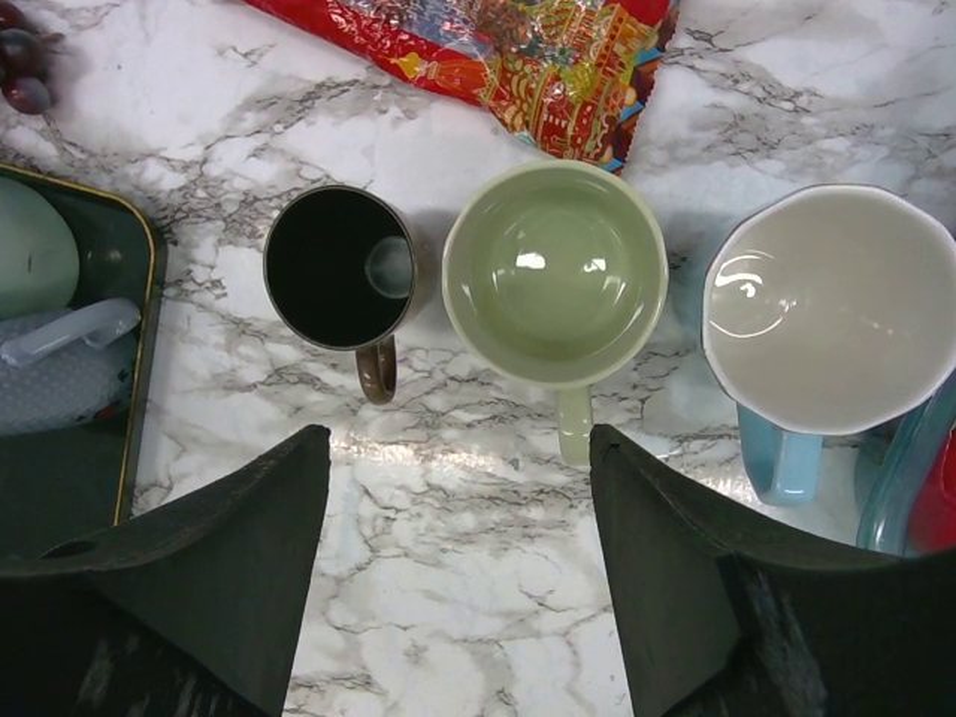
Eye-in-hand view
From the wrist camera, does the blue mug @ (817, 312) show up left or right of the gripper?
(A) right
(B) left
A
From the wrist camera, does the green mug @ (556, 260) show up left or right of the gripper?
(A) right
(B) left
A
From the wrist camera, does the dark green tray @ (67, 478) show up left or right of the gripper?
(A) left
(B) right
A
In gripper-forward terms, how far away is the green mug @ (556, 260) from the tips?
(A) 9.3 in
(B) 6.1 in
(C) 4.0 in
B
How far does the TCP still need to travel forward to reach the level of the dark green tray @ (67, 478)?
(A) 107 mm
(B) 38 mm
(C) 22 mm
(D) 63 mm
A
